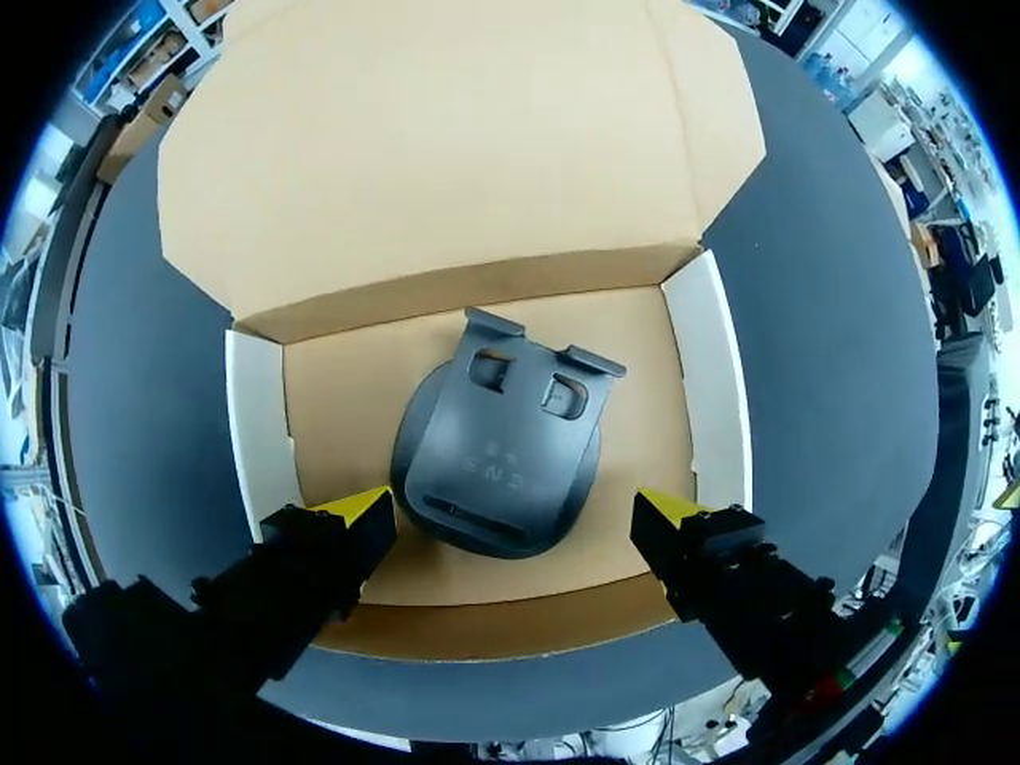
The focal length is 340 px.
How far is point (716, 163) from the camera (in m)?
0.085
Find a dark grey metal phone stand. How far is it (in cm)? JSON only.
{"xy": [498, 439], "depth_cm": 11.4}
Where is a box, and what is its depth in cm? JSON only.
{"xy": [521, 190], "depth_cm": 9.0}
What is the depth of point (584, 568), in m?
0.130
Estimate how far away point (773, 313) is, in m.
0.144
